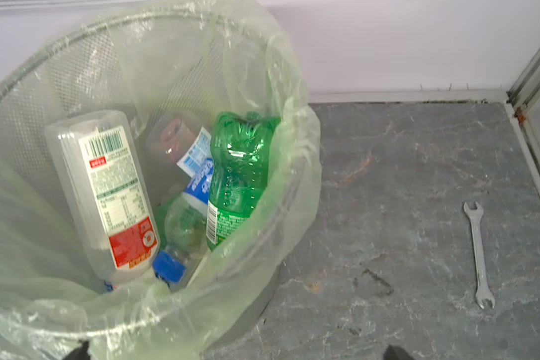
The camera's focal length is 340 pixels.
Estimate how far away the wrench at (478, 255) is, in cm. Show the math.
Physical span ≈ 13.3 cm
Edge pixels: (472, 203), (486, 309)
Apparent span = √((486 − 472)² + (309 − 203)²) = 107 px
Depth = focal length × physical span ÷ apparent span = 340 × 13.3 ÷ 107 = 42.3 cm
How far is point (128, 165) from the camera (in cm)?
28.5
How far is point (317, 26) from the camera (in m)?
0.528
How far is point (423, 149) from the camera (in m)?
0.527
